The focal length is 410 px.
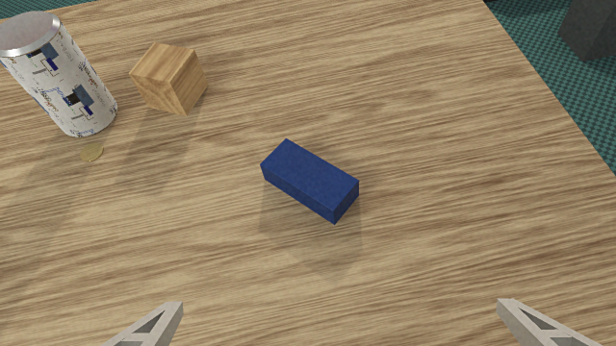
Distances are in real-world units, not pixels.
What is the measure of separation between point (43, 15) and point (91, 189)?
17.3 centimetres

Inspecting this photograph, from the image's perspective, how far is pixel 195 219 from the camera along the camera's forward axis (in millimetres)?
388

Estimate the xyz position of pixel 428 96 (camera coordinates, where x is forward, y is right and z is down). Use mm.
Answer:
(448, 132, -84)

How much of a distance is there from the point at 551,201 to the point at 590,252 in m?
0.051

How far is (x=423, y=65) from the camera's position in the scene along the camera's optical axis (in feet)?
1.560

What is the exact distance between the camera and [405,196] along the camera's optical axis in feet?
1.248

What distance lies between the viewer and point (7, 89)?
524mm

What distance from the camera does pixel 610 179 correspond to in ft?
1.214

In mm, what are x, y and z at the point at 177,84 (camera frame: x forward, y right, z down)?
(436, -139, -95)

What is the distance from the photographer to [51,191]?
42.4cm

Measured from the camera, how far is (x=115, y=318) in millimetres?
342

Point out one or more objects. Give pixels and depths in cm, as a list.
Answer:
- coin (91, 152): 44.7 cm
- can (56, 73): 39.2 cm
- block (310, 180): 36.8 cm

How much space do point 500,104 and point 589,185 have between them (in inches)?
4.57

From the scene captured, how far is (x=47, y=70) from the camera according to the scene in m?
0.385

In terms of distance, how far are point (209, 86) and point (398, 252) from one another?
0.976ft

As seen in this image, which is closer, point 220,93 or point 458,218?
point 458,218

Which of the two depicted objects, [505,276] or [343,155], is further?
[343,155]

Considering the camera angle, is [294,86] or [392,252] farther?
[294,86]
